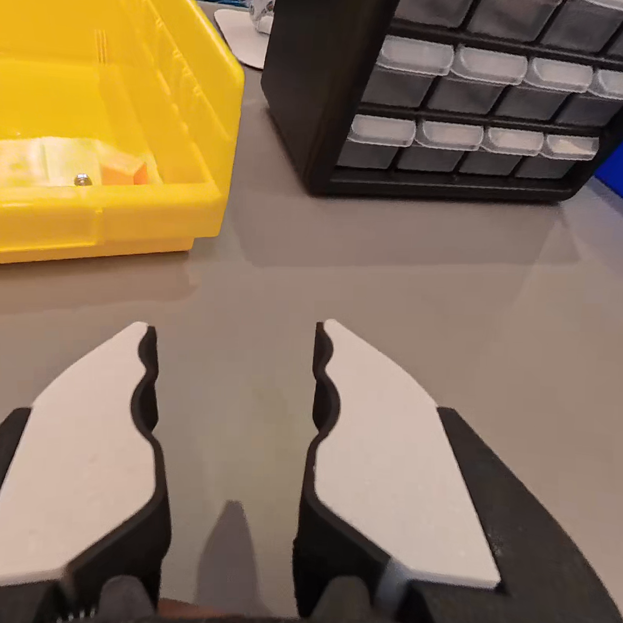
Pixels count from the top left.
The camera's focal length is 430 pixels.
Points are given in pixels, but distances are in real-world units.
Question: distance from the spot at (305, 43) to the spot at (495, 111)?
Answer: 148 millimetres.

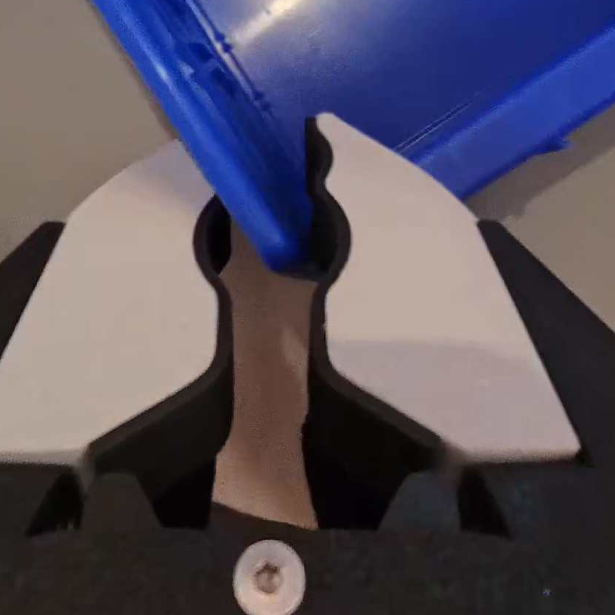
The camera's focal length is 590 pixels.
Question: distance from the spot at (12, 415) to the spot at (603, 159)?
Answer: 182 millimetres.

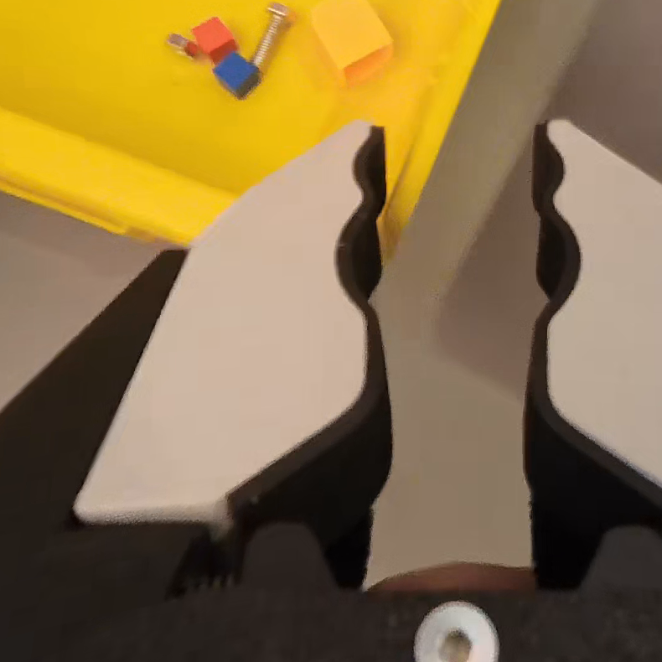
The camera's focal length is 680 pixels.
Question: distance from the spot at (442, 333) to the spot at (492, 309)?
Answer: 19 millimetres.

